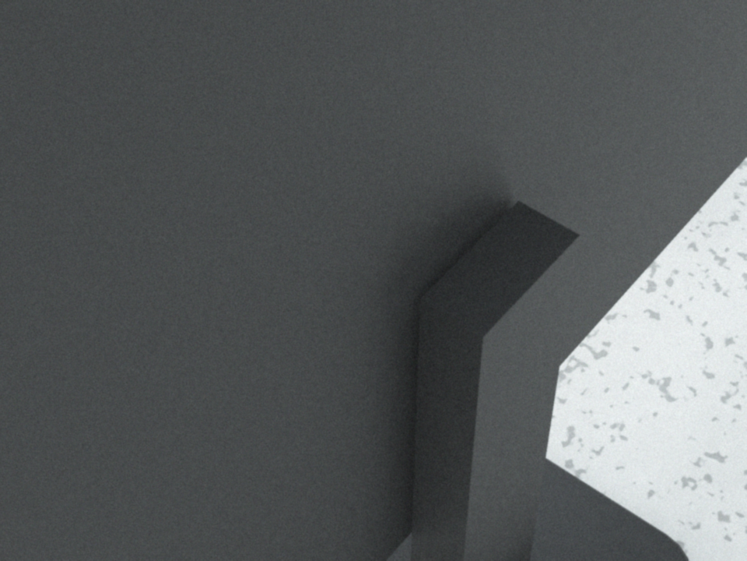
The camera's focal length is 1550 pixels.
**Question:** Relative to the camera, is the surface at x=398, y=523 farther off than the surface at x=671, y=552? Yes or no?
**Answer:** No.

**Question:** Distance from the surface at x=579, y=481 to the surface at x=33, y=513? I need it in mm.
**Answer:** 442 millimetres.

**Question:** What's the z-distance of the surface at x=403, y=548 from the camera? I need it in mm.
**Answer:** 748 millimetres.

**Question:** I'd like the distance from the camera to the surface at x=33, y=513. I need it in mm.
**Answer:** 373 millimetres.

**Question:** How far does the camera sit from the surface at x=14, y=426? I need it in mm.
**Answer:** 348 millimetres.

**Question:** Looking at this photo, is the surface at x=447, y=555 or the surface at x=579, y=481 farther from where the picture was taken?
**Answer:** The surface at x=579, y=481.

